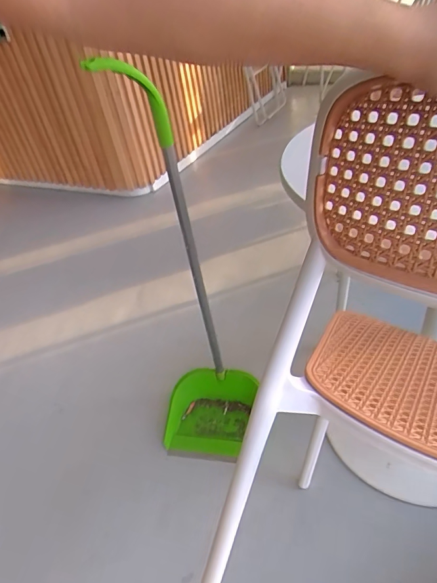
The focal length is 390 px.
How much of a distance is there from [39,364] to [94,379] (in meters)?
0.237

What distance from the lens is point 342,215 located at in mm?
415

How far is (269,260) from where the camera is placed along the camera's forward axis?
1737mm

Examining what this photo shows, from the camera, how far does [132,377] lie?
1.210m

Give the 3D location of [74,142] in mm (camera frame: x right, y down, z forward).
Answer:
(-781, -806, 2114)

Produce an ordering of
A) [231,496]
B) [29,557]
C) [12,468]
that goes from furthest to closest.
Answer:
[12,468], [29,557], [231,496]

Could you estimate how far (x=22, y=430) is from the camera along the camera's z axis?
1150 mm

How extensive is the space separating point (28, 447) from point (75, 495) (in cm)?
21.0

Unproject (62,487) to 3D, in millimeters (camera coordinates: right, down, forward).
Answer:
(-413, 520, 1034)

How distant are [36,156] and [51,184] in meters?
0.175

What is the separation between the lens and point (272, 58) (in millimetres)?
253

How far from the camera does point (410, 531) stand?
0.808 metres

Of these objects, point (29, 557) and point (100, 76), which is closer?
point (29, 557)

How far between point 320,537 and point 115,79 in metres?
1.983

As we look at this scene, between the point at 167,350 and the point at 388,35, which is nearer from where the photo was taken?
the point at 388,35

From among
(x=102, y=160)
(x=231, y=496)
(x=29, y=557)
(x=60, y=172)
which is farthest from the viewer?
(x=60, y=172)

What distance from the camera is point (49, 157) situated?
90.47 inches

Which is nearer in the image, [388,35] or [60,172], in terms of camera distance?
[388,35]

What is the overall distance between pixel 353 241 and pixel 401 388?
259 millimetres

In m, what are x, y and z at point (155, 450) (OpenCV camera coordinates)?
(-0.166, 0.422, 1.033)

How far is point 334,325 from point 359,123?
0.395 metres

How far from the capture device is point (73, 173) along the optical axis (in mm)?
2264

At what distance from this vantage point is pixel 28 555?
912 millimetres
